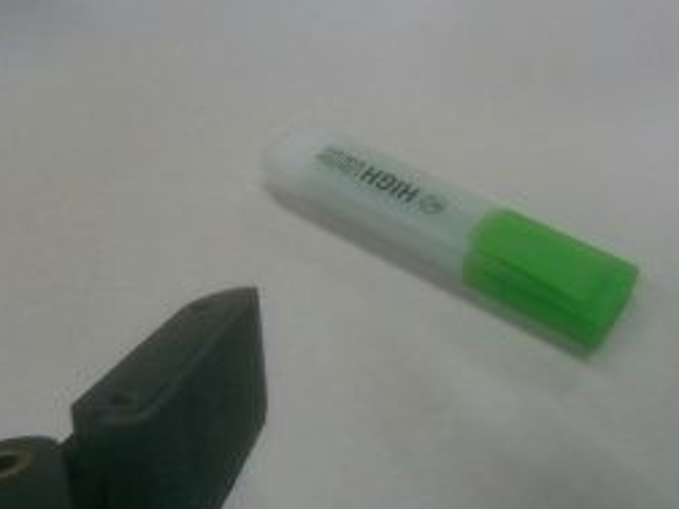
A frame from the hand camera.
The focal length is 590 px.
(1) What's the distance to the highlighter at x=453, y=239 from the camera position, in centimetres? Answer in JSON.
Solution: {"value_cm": 16.5}
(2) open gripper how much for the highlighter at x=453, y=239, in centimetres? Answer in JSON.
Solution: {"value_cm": 2.4}
